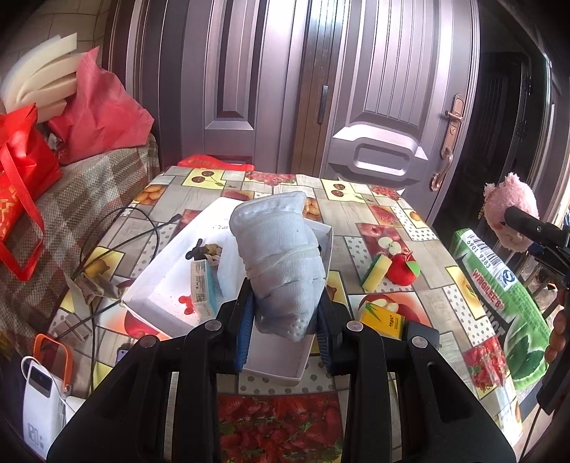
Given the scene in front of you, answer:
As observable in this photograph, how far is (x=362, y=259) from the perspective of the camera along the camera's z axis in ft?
1.38

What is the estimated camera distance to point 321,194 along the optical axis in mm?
614

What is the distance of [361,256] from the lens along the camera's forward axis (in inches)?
16.93

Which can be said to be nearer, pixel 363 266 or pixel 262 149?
pixel 363 266

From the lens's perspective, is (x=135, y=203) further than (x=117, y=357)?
Yes

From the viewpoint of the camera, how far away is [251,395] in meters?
0.20

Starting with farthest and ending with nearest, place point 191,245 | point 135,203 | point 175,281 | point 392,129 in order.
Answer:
point 392,129, point 135,203, point 191,245, point 175,281

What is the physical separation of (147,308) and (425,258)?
1.898 ft

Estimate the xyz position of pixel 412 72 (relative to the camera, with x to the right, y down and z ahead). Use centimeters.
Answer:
(56.2, -69.1, 62.8)

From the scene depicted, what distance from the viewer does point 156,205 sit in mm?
467

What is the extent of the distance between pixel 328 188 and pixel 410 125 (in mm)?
577

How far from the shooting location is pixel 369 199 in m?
0.63

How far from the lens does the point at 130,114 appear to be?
1.448 feet

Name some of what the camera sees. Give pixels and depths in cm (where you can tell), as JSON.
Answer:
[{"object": "yellow box", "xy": [383, 320], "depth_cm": 27.6}, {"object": "yellow-green sponge", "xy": [374, 272], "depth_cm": 33.2}, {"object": "white power bank", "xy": [39, 402]}, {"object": "red apple plush", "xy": [404, 268], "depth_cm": 35.0}, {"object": "white tray", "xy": [167, 285], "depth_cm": 30.7}, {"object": "green Wrigley pillow", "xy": [499, 295]}]

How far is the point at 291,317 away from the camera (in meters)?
0.09

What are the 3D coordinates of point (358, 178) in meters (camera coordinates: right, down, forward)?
(0.352, -0.250, 0.956)

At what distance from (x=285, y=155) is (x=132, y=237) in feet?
2.25

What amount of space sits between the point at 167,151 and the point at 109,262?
23.67 inches
